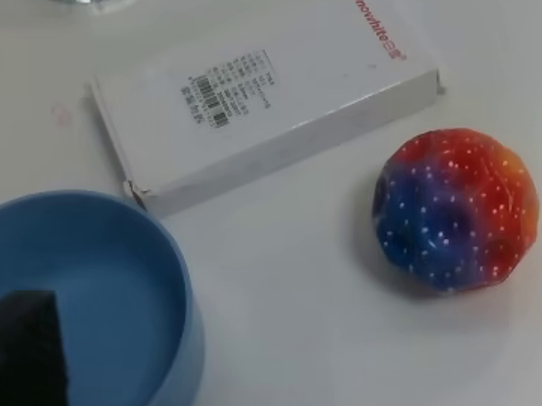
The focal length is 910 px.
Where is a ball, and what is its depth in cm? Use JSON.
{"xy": [458, 209], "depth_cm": 35.4}
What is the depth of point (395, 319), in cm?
39.5
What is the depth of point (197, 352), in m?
0.364
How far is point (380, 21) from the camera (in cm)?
45.9
